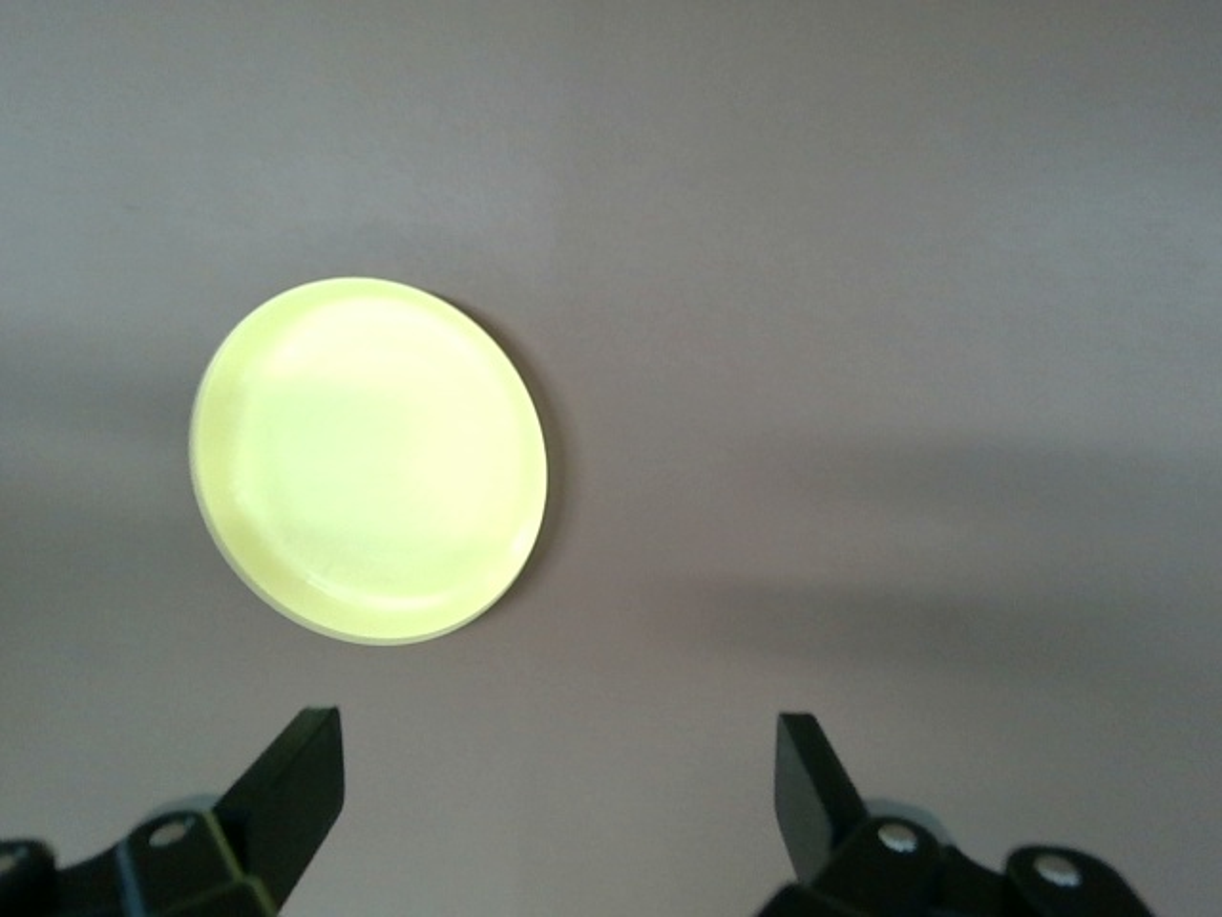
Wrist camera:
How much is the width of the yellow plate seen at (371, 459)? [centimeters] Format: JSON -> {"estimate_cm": 18.4}
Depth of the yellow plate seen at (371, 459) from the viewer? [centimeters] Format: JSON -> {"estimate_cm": 38.1}
